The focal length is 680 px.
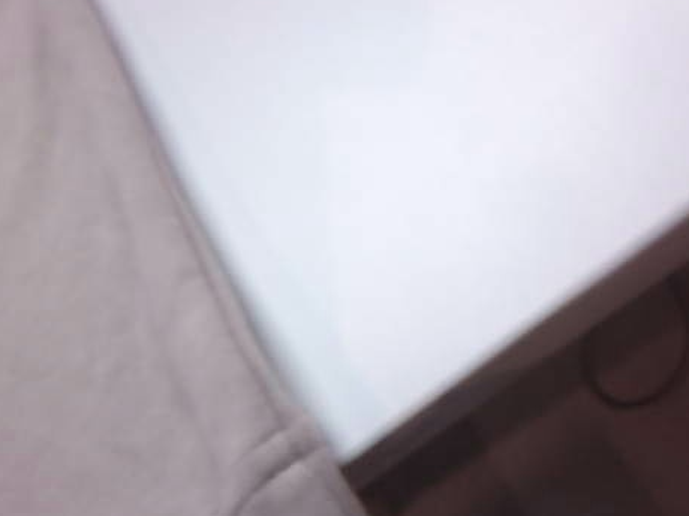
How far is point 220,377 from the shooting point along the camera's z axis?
12.3 centimetres

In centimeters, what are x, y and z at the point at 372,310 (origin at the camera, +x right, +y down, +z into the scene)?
(0.5, 0.9, 11.1)

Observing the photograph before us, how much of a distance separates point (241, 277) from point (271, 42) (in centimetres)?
4.4

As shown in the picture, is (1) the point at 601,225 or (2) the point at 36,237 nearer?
(1) the point at 601,225

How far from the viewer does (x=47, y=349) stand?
0.528 feet

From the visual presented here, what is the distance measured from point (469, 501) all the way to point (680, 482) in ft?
0.89

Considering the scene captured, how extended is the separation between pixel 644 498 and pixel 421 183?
0.83m

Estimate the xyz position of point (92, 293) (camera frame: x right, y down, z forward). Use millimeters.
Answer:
(-56, 8, 153)

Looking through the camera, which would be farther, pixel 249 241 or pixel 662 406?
pixel 662 406

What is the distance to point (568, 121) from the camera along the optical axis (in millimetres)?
96

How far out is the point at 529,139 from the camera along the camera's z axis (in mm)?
99

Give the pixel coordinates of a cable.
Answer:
(623, 404)

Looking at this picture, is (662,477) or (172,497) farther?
(662,477)

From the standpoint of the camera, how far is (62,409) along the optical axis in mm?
156

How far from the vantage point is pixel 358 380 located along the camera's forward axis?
111 millimetres

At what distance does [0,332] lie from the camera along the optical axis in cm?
17.3

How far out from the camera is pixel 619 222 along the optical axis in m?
0.09

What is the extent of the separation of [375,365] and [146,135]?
0.07m
